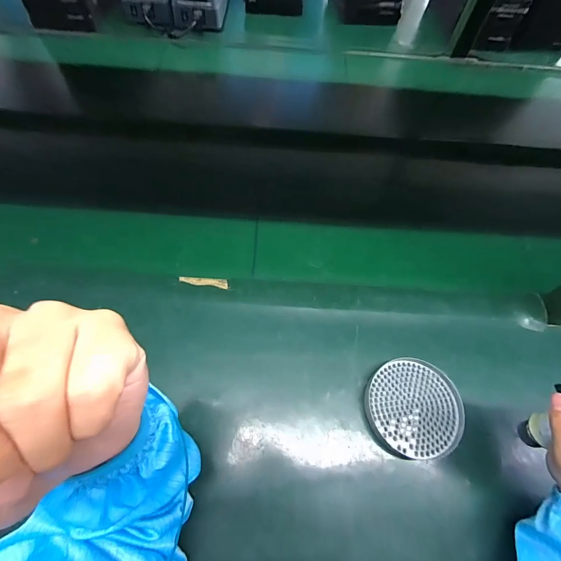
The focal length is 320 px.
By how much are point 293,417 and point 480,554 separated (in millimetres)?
234

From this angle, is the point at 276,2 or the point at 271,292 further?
the point at 276,2

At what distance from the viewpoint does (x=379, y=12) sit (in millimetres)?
816

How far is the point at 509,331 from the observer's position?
0.453 meters

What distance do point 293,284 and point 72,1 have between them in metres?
0.836

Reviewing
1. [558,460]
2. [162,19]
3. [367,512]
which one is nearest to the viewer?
[558,460]

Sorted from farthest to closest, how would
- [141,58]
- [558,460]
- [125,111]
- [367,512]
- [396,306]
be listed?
[125,111] > [141,58] > [396,306] > [367,512] > [558,460]

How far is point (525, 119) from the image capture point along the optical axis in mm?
935

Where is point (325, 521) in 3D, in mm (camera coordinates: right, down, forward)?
(48, 258, 337)

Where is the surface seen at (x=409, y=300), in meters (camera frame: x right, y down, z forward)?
(0.190, 0.030, 0.462)

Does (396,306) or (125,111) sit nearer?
(396,306)

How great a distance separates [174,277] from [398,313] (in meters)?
0.328

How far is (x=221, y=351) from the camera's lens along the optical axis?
1.363 feet

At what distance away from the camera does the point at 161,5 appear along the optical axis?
0.750m

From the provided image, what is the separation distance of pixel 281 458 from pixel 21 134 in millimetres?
1397

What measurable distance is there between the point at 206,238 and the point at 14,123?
110.2cm

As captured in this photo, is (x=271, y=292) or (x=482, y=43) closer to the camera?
(x=271, y=292)

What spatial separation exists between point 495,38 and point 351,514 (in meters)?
1.067

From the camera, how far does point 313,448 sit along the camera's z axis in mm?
370

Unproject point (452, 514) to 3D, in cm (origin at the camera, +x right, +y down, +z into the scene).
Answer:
(18.7, 25.4, 34.3)

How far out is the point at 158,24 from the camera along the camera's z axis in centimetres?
76.7

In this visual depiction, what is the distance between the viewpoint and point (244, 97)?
1018mm

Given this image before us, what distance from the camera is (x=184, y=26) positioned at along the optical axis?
759mm
